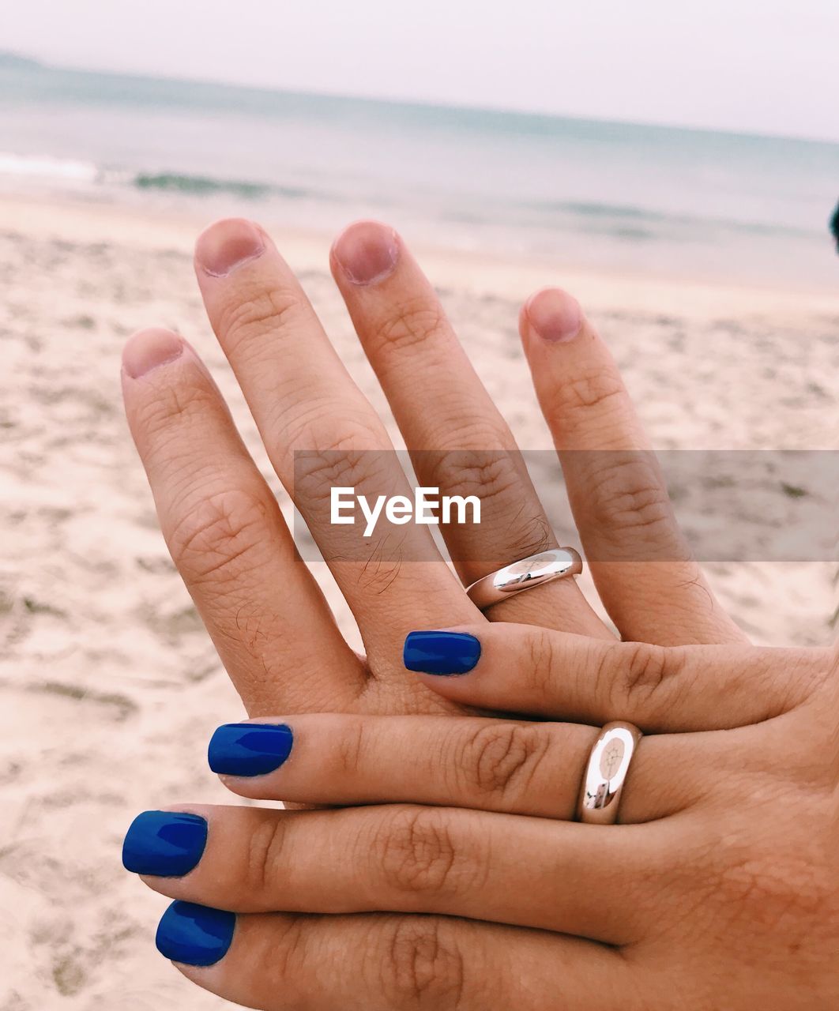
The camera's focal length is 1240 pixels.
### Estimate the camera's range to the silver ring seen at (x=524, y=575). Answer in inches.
Approximately 8.7 inches.

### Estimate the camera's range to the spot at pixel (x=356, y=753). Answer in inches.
Approximately 7.4 inches.

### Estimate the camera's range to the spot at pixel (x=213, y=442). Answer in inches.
Approximately 8.7 inches.

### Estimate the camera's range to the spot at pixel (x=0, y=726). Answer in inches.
Approximately 12.1 inches.

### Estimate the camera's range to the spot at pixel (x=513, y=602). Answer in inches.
Approximately 8.7 inches.

